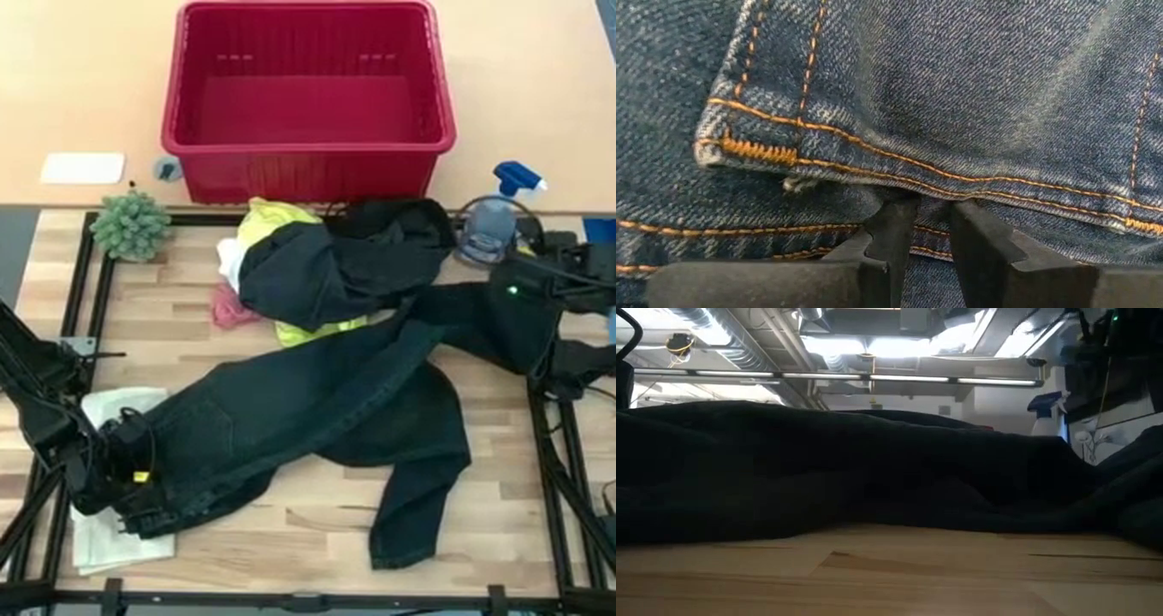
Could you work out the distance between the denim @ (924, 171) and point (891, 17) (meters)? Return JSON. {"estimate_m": 0.050}
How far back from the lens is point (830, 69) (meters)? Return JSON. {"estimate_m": 0.071}
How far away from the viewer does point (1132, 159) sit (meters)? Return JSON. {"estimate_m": 0.105}
